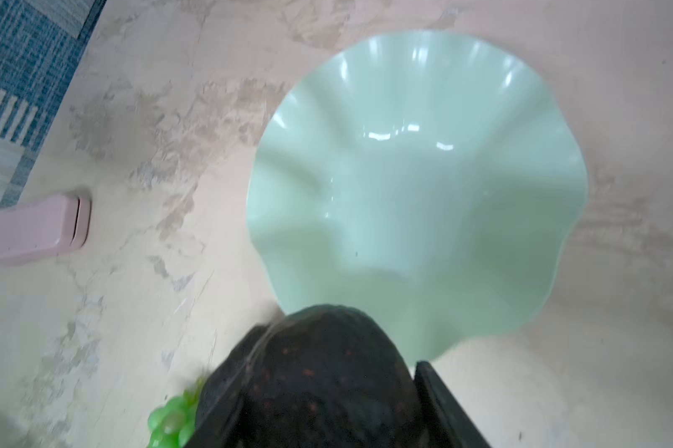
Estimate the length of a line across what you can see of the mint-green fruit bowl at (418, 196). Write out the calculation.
Real size ≈ 22.5 cm
Edges: (266, 129), (562, 248)
Size in pixels = √((562 - 266)² + (248 - 129)²) = 319 px
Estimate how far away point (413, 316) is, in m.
0.192
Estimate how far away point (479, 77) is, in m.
0.208
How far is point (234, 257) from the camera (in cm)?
29.6
